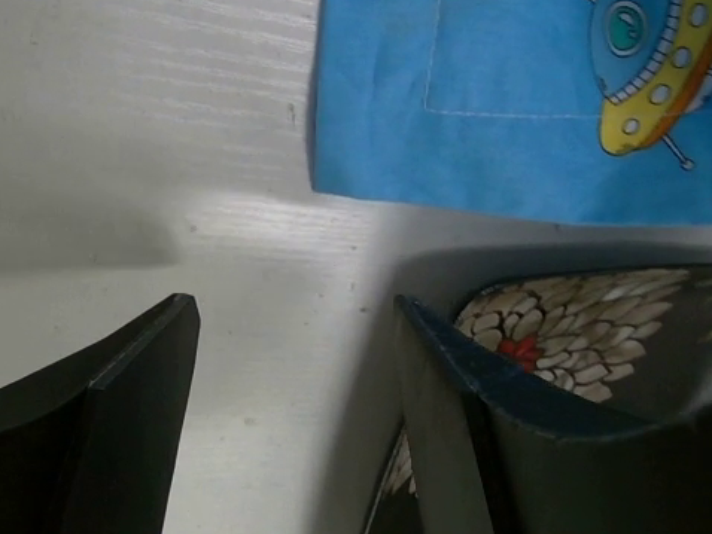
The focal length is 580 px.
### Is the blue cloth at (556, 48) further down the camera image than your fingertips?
No.

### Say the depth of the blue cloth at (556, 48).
Estimated at 146mm.

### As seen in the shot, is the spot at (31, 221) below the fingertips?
No.

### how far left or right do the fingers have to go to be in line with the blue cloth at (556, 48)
Best guess: 67mm right.

